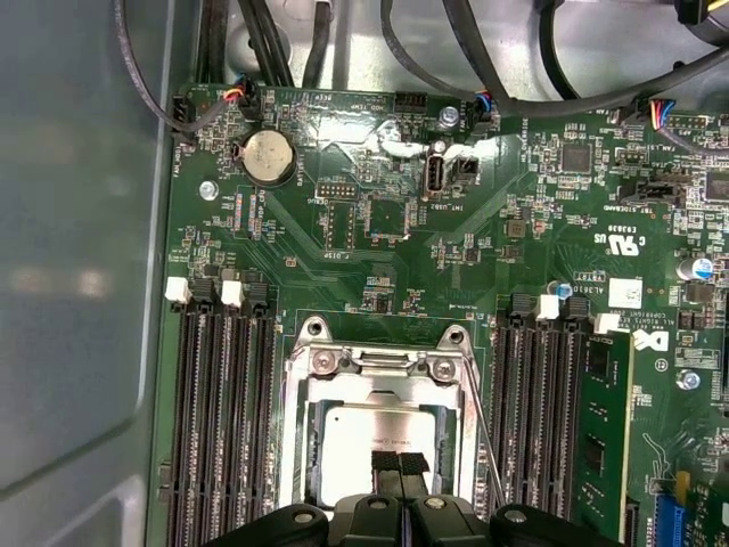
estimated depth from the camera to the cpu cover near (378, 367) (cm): 17.3
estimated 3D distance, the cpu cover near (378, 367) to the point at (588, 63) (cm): 15.8
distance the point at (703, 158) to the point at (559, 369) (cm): 10.3
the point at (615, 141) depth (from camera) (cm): 18.0
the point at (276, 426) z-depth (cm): 17.7
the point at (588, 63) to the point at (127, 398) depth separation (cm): 2.9
